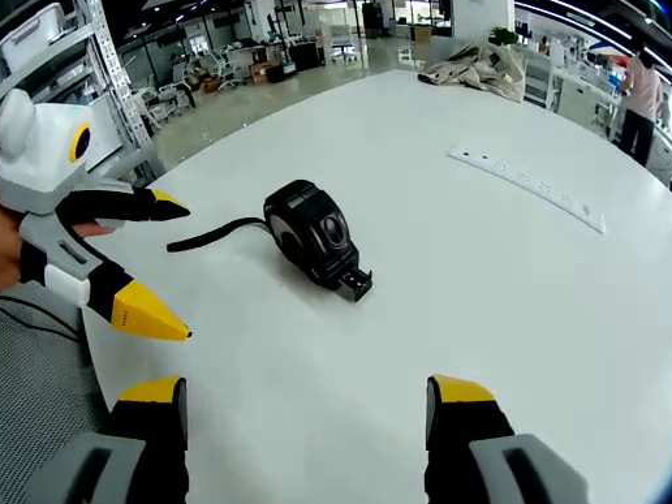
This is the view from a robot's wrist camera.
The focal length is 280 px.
Depth-wise, which is further back, the point at (x=340, y=64) or the tape measure seen at (x=315, y=233)?
Answer: The point at (x=340, y=64)
Let me check the distance from the tape measure seen at (x=315, y=233) to the point at (x=222, y=121). Answer in centimetres.
Answer: 329.0 cm
Is it more than 20 cm from the camera to the point at (x=433, y=228)?
Answer: Yes
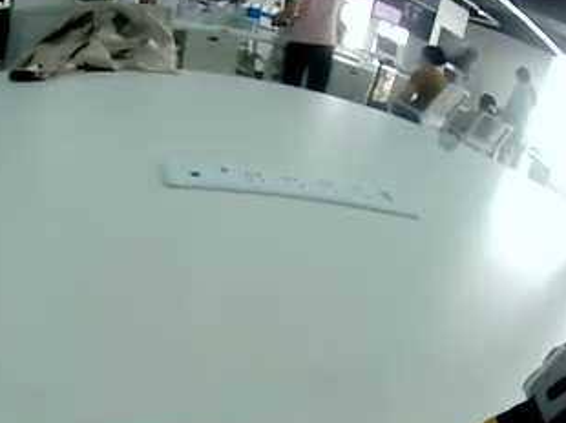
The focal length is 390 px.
Depth-wise, which is further back, the point at (x=10, y=128) or the point at (x=62, y=356)?
Answer: The point at (x=10, y=128)
Let me check the distance from the point at (x=62, y=356) to the point at (x=285, y=250). Answer in centimetres.
Answer: 18.2 cm
Is it more than 20 cm from the camera to the point at (x=431, y=270)?
Answer: Yes
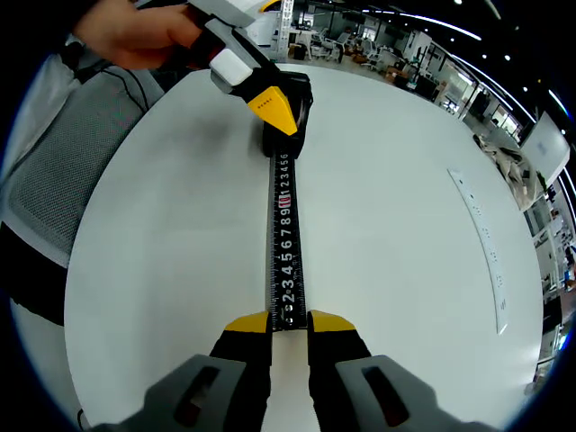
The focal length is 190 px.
Depth-wise, which is further back, the point at (x=436, y=111) or the blade seen at (x=286, y=243)?
Answer: The point at (x=436, y=111)
Let me check the distance from the point at (x=379, y=94) to the point at (x=436, y=111). Answer in centimetres.
Answer: 31.7 cm
Is it more than 7 cm from the camera to the point at (x=290, y=304)?
Answer: Yes
